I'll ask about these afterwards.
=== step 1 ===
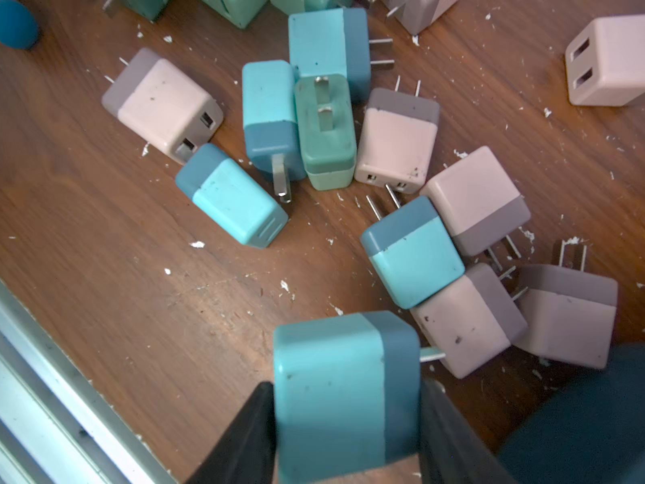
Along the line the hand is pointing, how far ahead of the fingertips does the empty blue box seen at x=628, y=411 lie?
12 millimeters
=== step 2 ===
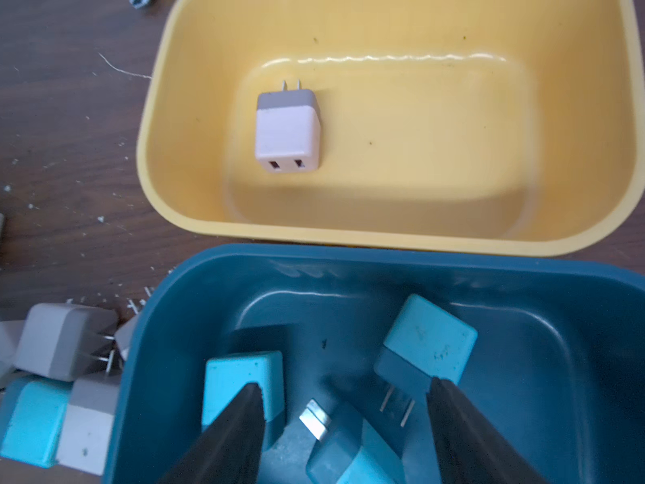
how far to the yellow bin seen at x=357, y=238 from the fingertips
62 millimeters
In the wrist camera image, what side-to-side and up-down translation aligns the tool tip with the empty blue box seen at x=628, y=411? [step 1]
right by 124 millimeters, down by 24 millimeters
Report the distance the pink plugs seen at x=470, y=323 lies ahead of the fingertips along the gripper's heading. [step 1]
53 millimeters
